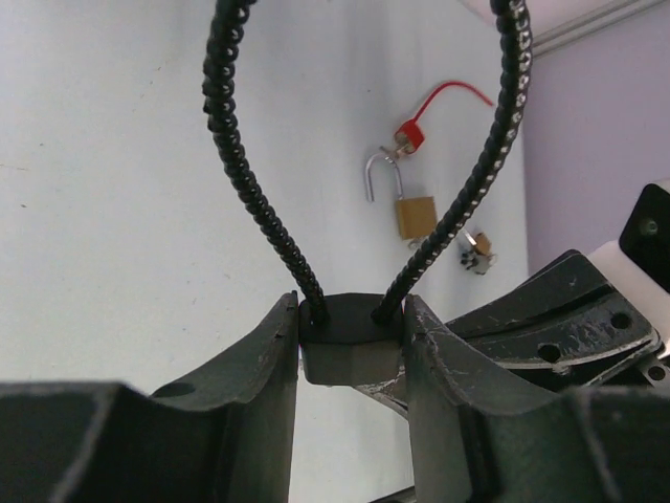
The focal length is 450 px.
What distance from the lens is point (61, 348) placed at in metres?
0.333

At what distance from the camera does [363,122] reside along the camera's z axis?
543 millimetres

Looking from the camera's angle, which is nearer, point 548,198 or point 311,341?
point 311,341

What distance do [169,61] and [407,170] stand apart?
308mm

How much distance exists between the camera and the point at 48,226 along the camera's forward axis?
0.335 metres

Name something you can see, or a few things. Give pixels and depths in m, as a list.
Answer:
- brass padlock (415, 215): 0.563 m

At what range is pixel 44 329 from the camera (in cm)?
32.8

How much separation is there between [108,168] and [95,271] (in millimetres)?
82

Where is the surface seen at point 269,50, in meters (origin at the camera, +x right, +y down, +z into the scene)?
(-0.067, -0.206, 0.467)

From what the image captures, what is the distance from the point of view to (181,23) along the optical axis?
1.347 ft

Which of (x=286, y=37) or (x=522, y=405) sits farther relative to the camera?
(x=286, y=37)

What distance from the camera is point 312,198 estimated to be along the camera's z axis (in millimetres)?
484

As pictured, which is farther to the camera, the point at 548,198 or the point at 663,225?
the point at 548,198

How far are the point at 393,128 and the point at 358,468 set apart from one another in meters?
0.407

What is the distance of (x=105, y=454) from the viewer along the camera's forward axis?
1.50 inches

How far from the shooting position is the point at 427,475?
0.332ft

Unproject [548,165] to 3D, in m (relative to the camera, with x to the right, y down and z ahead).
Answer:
(0.389, -0.158, 0.798)

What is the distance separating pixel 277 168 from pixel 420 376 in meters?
0.380
